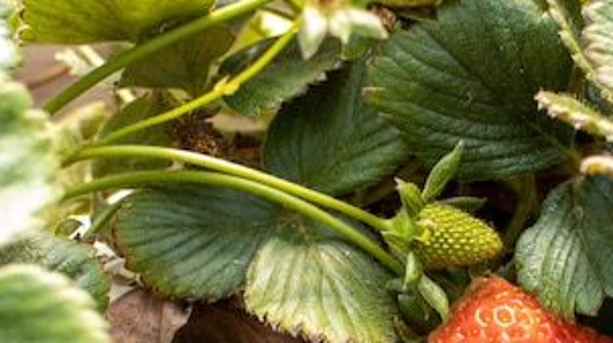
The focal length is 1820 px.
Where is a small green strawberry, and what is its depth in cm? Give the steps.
Location: (453, 238)
Opposite edges: (415, 224), (502, 248)
Apparent span = sqrt((502 - 415)**2 + (248 - 224)**2) = 90 px
Actual span ~ 1.6 cm
Depth = focal length * actual span / apparent span = 1820 * 1.6 / 90 = 32.4 cm
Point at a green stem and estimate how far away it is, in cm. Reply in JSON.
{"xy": [157, 47], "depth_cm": 32.3}
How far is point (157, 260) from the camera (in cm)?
33.2
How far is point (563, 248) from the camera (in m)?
0.325
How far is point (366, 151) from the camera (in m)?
0.338
